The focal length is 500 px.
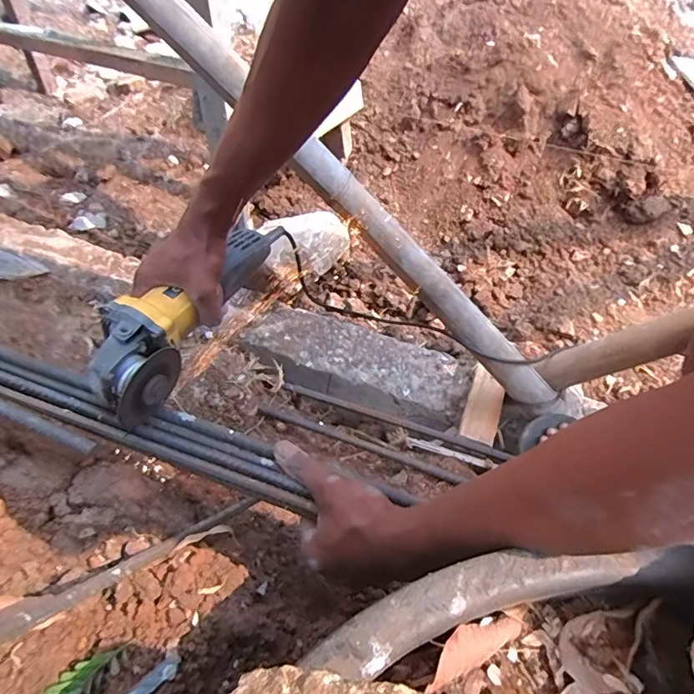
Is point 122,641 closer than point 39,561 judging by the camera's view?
Yes

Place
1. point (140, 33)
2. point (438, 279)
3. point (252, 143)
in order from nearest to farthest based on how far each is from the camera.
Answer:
point (252, 143), point (438, 279), point (140, 33)

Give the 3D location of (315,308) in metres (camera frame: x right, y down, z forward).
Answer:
(-0.068, -0.084, 1.077)

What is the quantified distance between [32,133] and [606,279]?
5.887 ft

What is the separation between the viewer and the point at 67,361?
29.90 inches

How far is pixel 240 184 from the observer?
0.466 metres

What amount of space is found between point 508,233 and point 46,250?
3.605 ft

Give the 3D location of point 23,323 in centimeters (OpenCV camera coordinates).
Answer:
(-52.6, -3.9, 80.9)

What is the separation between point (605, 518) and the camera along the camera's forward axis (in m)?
0.233

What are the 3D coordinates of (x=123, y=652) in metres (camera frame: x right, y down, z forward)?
(-0.140, 0.192, 0.312)

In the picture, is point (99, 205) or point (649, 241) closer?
point (649, 241)

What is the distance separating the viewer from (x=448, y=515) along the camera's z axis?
1.033 feet

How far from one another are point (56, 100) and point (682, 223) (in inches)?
80.11

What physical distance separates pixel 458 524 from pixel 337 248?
82.5 cm

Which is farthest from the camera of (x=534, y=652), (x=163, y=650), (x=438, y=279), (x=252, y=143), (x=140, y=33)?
(x=140, y=33)

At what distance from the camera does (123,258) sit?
116.2cm

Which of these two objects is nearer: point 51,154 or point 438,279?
point 438,279

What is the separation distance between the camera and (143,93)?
1.744 m

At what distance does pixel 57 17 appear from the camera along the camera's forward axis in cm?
203.9

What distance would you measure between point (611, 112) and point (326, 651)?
134.1 centimetres

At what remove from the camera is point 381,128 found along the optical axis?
133.9cm

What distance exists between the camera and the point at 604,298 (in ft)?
3.737

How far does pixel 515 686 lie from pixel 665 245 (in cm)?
124.4
